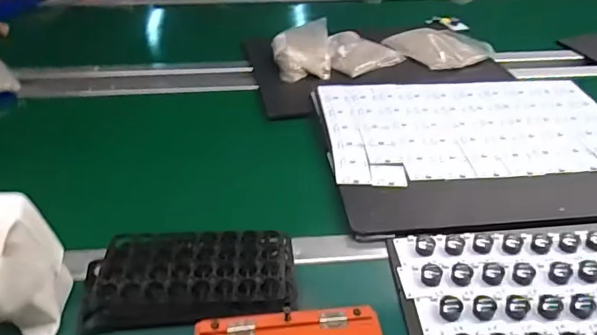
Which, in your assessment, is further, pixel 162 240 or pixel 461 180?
pixel 461 180

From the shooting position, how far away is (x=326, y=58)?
0.943 metres

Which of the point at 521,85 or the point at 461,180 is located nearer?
the point at 461,180

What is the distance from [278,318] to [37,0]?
48.98 inches

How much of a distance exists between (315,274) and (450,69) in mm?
583

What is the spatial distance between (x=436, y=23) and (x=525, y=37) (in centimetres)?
28.8

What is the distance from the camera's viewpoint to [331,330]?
1.486 feet

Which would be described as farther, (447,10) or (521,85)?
(447,10)

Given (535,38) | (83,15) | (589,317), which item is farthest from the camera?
(83,15)

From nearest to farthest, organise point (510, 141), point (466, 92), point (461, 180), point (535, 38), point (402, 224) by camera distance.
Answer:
1. point (402, 224)
2. point (461, 180)
3. point (510, 141)
4. point (466, 92)
5. point (535, 38)

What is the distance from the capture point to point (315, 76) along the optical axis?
937mm

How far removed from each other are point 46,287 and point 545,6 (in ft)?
4.202

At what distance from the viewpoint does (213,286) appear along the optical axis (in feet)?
1.702

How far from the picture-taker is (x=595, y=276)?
542 millimetres

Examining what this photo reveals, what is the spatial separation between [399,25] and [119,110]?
91.0cm

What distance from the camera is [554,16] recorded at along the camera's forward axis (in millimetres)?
1243

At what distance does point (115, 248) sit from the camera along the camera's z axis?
553 millimetres

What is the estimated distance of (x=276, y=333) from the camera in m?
0.448

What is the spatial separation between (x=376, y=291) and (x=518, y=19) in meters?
1.071

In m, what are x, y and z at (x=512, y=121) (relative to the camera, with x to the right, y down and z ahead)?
(0.344, -0.074, 0.792)

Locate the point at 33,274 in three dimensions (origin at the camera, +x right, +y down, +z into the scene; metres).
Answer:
(-0.253, 0.102, 0.474)

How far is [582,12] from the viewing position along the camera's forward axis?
46.58 inches

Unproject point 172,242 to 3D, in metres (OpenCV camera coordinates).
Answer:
(-0.145, 0.086, 0.570)
